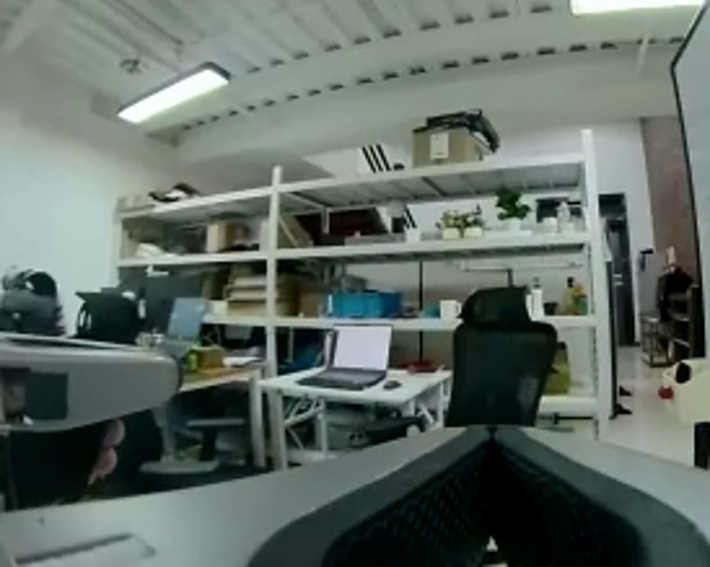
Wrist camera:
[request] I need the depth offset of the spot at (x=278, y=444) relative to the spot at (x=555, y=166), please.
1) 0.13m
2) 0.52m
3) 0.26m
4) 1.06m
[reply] 2) 0.52m
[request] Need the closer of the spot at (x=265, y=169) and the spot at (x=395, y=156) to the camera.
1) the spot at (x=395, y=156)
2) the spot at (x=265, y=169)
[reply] 2) the spot at (x=265, y=169)
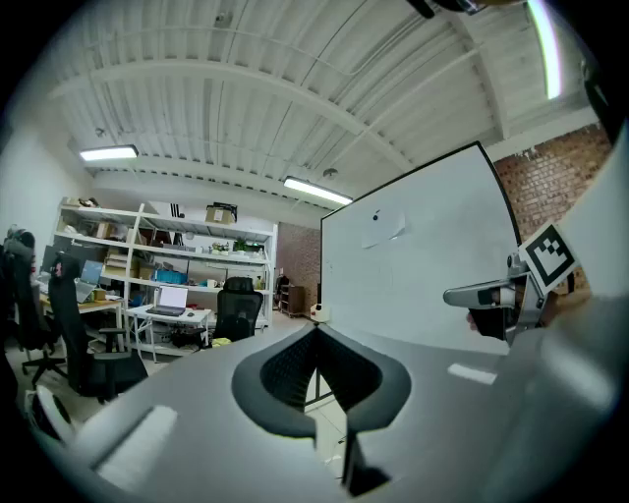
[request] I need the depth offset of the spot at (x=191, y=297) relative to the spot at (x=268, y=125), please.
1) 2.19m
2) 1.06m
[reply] 2) 1.06m
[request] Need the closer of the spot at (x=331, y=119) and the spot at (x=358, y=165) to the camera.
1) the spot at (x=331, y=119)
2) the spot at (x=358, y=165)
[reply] 1) the spot at (x=331, y=119)
